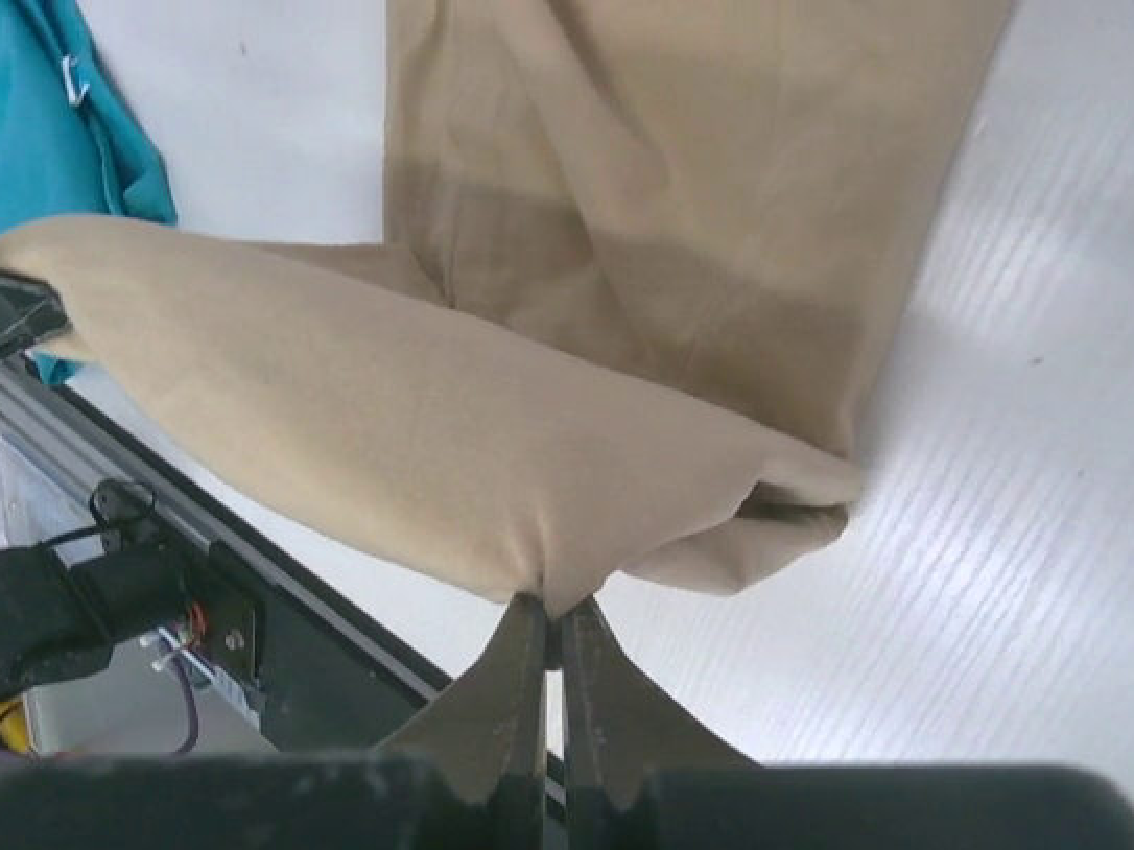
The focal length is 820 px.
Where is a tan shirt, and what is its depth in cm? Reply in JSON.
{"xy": [686, 189], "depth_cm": 27.9}
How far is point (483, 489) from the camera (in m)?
0.16
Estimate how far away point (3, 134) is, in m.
0.50
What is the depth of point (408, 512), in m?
0.17
